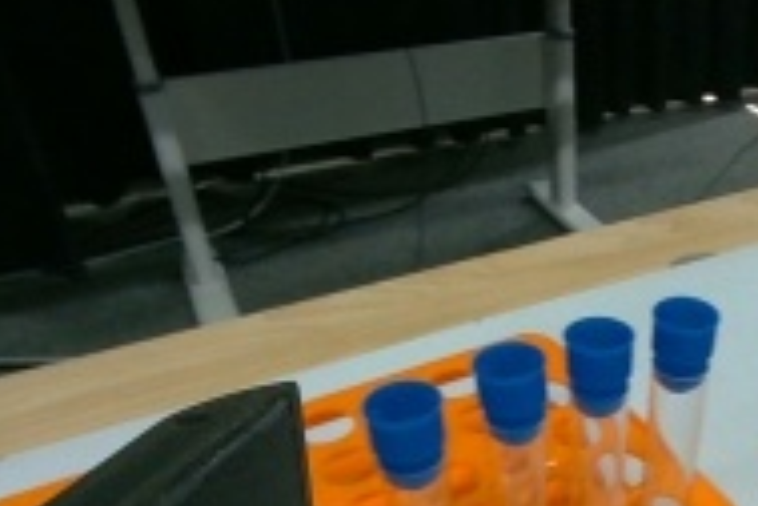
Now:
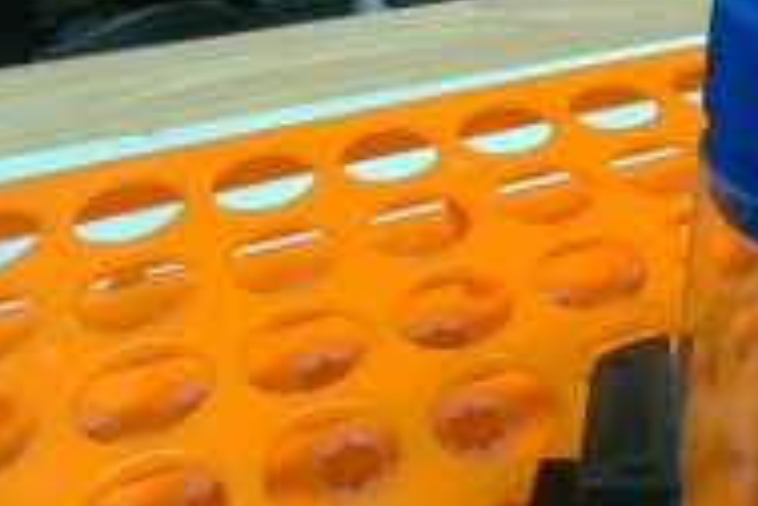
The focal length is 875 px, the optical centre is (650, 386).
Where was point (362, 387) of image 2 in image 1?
out of view
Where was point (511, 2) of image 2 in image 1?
[295, 312]
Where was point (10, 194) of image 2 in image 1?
out of view
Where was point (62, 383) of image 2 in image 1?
out of view
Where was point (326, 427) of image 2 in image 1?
out of view
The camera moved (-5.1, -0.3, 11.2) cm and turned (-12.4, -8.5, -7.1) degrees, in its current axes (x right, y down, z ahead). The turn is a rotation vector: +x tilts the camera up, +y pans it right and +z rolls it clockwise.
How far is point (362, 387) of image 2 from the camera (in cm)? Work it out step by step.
Match in image 1: out of view, so can't triangulate
Depth by eye ~ 12.5 cm
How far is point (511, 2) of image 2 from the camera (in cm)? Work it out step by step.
Match in image 1: (295, 312)
Lens distortion: small
With the camera's turn undone = (295, 312) rotated by (12.4, 8.5, 7.1) degrees = (449, 87)
Parallax in y = 87 - 2 = 85 px
Pixels from centre = 87 - 386 = -299 px
Depth = (focal length * move down - pixels from centre * move ahead) / parallax = (875 * (-0.3) - (-299) * 11.2) / 85 = (-262.5 - (-3348.8)) / 85 = 3086.3 / 85 = 36.3 cm
